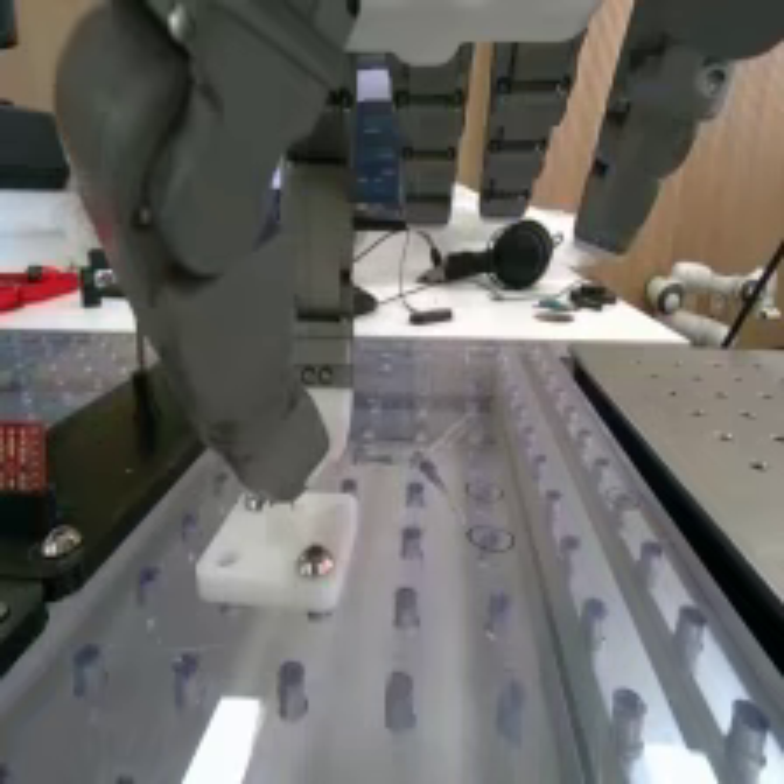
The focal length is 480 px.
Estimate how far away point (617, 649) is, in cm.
11.7
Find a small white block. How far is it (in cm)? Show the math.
Pixel: (250, 561)
Edge pixels: (204, 553), (351, 553)
Size in the image = 351 - 204 = 147 px
True size ≈ 4.1 cm
Depth = focal length · true size / size in the image = 480 · 4.1 / 147 = 13.4 cm
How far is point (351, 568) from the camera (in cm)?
14.2
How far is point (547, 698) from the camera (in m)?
0.11
